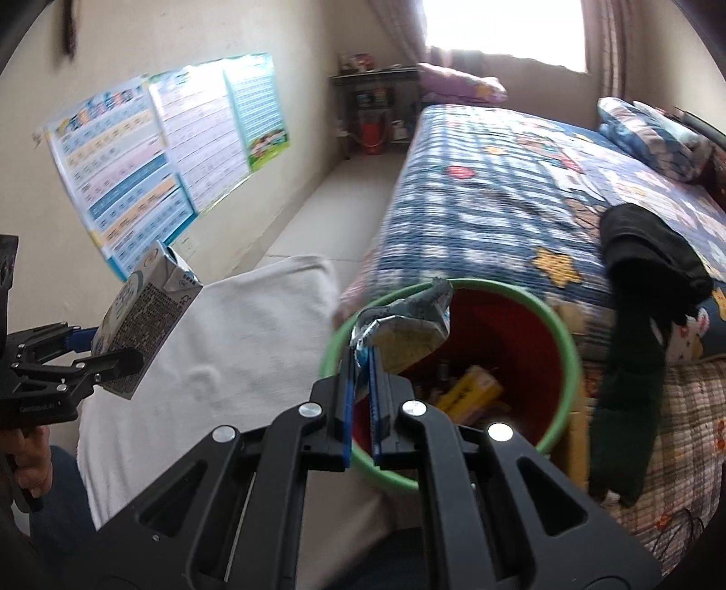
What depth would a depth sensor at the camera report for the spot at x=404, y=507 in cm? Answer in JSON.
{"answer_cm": 21.1}
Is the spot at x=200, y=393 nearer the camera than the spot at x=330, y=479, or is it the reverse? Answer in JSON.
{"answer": "spot at x=330, y=479"}
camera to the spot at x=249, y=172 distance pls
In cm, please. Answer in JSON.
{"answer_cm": 115.4}
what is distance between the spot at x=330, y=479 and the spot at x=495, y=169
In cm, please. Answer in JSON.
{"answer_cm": 75.8}
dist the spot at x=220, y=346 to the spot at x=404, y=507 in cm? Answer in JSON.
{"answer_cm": 34.2}
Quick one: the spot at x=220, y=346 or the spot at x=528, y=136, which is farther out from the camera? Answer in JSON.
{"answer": "spot at x=528, y=136"}
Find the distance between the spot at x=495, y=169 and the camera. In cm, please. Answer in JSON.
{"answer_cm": 63.9}
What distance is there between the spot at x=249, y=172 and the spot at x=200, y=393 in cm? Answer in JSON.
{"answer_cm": 110.5}
